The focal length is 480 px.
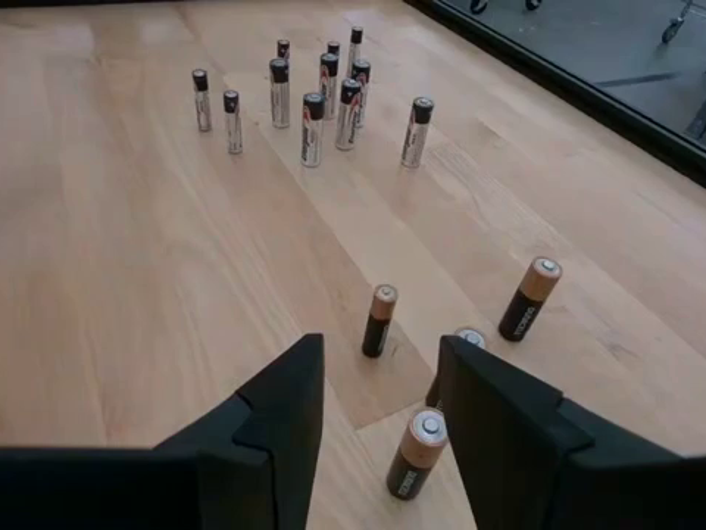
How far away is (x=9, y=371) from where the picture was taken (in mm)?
196

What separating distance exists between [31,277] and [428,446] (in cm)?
20.8

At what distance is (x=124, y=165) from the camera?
306mm

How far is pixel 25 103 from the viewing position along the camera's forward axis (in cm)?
34.5

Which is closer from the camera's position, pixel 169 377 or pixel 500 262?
pixel 169 377

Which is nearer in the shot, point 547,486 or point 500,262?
point 547,486

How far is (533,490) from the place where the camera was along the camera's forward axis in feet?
0.216

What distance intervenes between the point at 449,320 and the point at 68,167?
252 millimetres

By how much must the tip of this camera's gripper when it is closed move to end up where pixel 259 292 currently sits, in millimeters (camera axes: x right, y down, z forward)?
(-55, -6, 134)

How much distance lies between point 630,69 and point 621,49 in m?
0.297

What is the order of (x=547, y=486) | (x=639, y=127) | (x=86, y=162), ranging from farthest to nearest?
(x=639, y=127) → (x=86, y=162) → (x=547, y=486)

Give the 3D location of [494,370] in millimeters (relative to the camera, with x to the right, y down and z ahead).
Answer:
(26, 19, 87)

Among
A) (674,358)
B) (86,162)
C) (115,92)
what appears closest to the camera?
(674,358)

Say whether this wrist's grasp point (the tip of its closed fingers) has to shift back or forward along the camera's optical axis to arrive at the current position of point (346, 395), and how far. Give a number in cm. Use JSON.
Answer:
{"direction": "forward", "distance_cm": 9.8}

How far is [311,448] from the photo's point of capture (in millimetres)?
85

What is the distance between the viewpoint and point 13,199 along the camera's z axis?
0.271 meters

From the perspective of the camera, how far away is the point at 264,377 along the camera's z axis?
3.18 inches

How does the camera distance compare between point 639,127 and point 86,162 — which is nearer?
point 86,162

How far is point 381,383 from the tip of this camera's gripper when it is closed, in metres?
0.110

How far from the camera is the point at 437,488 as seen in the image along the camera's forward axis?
7.22 inches

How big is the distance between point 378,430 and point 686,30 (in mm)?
4027

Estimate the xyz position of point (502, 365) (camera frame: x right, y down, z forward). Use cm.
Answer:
(2.8, 1.9, 8.9)

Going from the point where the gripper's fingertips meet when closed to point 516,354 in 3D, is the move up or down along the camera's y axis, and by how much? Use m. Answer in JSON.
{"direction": "down", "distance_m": 0.024}

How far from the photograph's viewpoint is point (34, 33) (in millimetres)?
431

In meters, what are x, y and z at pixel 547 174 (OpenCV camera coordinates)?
(0.143, -0.067, 0.356)

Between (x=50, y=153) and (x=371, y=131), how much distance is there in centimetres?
22.3

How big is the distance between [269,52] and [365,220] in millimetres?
254
